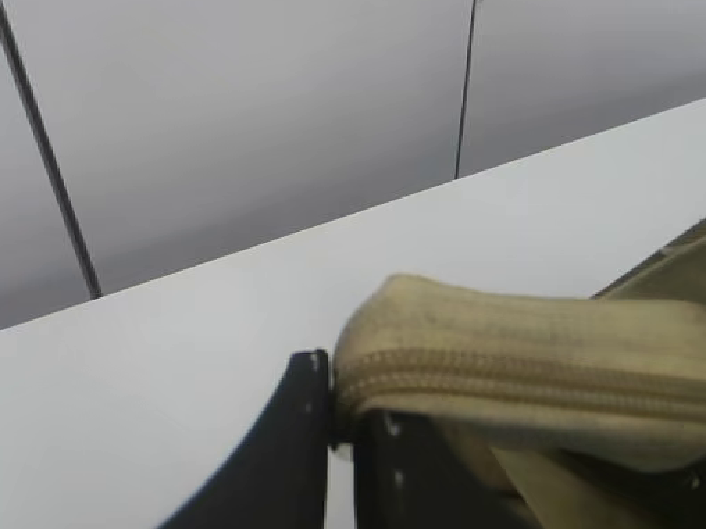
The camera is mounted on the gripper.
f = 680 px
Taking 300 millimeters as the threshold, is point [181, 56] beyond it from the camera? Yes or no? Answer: yes
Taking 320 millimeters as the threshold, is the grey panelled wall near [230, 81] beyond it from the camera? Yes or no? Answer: yes
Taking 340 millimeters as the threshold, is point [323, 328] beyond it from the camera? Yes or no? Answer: yes
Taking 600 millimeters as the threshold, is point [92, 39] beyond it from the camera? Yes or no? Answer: no
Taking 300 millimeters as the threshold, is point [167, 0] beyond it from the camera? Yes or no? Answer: yes
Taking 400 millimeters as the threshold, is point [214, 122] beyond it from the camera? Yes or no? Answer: yes
